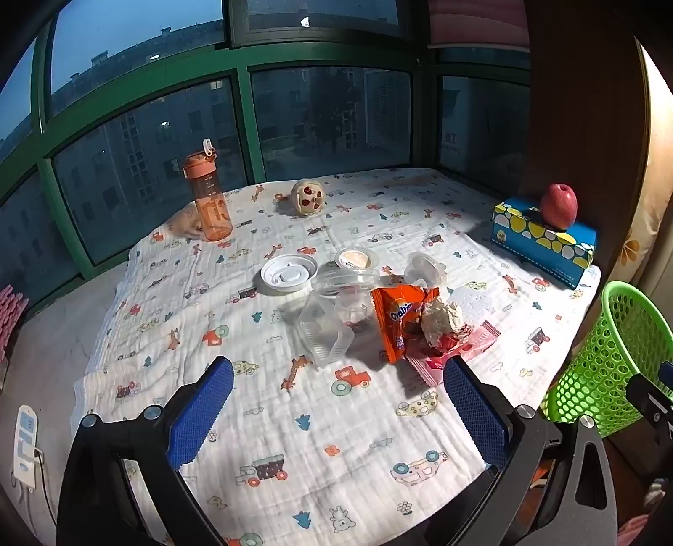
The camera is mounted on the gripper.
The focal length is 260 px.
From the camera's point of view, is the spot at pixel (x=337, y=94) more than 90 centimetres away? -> no
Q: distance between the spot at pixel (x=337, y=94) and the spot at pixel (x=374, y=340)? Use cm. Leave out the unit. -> 71.5
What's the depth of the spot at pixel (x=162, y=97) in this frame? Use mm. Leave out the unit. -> 408
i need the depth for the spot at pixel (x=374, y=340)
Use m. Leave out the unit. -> 0.318
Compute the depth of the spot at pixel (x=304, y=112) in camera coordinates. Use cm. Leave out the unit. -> 62.1
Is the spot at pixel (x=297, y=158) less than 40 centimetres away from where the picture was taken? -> no
